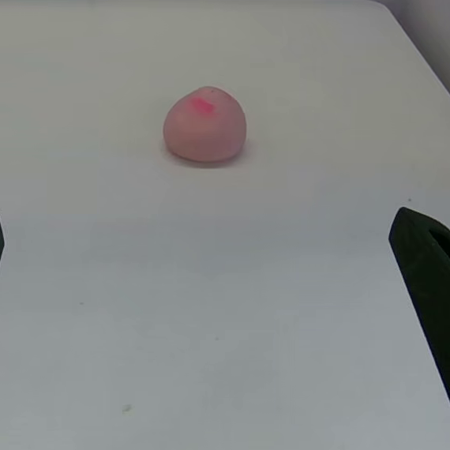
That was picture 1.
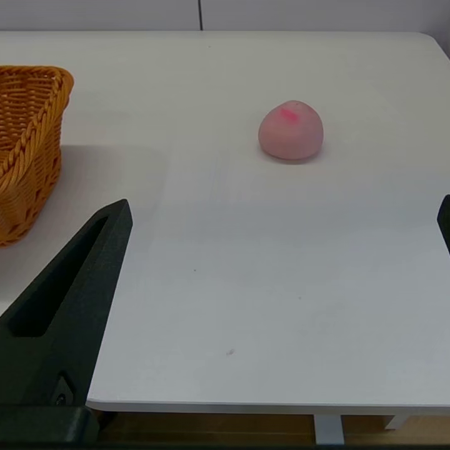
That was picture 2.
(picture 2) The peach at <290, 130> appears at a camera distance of 37.2 cm.
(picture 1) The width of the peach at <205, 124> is 6.2 cm.
